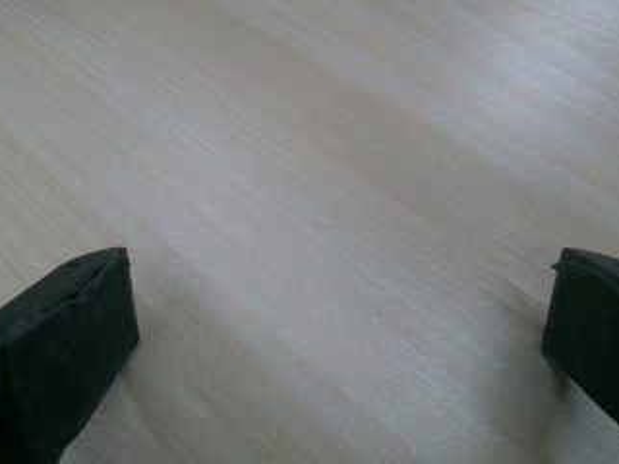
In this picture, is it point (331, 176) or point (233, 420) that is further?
point (331, 176)

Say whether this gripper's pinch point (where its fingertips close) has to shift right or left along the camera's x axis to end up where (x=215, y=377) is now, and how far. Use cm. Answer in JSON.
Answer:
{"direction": "left", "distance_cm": 2.7}

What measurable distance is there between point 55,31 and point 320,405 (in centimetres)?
14.9

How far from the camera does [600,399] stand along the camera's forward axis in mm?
73

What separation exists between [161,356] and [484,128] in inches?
4.34

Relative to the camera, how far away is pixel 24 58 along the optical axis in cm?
13.6

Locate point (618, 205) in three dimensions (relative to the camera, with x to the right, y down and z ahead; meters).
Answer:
(0.085, -0.007, 0.117)

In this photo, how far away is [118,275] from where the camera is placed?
0.251ft

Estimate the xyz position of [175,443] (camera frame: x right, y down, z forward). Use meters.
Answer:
(-0.029, 0.045, 0.088)

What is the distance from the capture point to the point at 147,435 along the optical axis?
0.291 feet

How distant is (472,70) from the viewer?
13.8 cm

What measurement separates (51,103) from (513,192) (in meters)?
0.140

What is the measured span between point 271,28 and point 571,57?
10.2 centimetres

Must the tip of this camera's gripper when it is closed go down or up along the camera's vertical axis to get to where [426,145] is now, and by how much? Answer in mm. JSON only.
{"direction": "up", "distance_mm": 32}

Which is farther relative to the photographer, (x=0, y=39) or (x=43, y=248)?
(x=0, y=39)

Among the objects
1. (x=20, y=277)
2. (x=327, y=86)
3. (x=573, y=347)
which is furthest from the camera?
(x=327, y=86)

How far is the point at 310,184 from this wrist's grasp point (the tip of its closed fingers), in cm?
2.1

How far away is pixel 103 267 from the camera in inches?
2.85

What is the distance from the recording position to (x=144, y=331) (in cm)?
9.8

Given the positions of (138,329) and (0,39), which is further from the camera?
(0,39)

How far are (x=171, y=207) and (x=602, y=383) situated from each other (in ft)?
0.333

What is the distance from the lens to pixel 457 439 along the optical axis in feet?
0.296

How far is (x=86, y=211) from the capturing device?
11.2cm

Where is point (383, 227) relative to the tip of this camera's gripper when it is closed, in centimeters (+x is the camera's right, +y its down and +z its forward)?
(1.4, -0.8, 0.0)

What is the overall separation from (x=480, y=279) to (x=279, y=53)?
3.74 inches

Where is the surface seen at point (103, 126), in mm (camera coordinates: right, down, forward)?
(-62, -32, 124)

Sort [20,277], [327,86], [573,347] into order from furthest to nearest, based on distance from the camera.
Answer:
[327,86]
[20,277]
[573,347]
